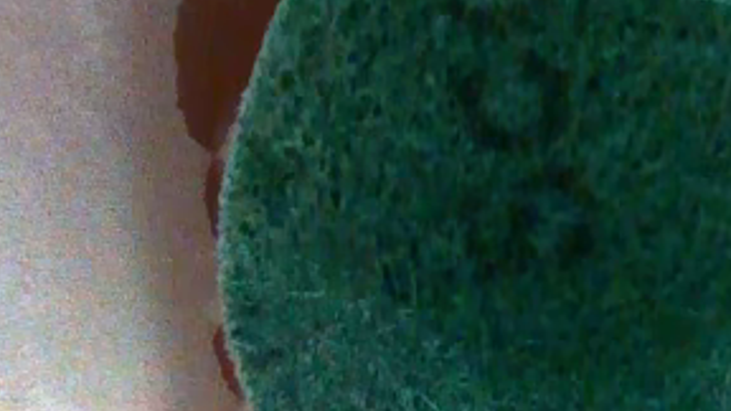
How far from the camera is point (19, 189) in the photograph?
0.098 m

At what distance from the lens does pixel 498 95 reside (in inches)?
2.56

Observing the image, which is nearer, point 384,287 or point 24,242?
point 384,287

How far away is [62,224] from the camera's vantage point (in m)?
0.098

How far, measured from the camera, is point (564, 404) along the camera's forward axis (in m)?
0.074

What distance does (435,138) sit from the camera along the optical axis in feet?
0.223

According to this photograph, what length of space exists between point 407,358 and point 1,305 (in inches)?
2.00

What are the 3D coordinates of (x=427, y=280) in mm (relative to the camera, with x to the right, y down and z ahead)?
(6, 7, 73)

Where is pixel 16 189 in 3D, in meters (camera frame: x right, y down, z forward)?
(-0.036, -0.002, 0.098)

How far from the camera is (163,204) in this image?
0.315ft

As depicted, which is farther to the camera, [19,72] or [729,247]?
[19,72]

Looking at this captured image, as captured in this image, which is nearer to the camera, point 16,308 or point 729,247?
point 729,247

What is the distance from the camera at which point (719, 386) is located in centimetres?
6.9

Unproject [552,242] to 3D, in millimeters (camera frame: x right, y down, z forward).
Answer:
(16, 3, 68)

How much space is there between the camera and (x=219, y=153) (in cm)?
9.2

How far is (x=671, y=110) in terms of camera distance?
0.061 metres

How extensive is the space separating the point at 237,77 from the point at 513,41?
3.5 cm

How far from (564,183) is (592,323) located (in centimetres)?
1.3

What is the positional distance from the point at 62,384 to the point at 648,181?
7.3 cm

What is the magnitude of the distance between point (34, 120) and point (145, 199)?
1.3 cm

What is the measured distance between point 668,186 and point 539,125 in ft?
0.038
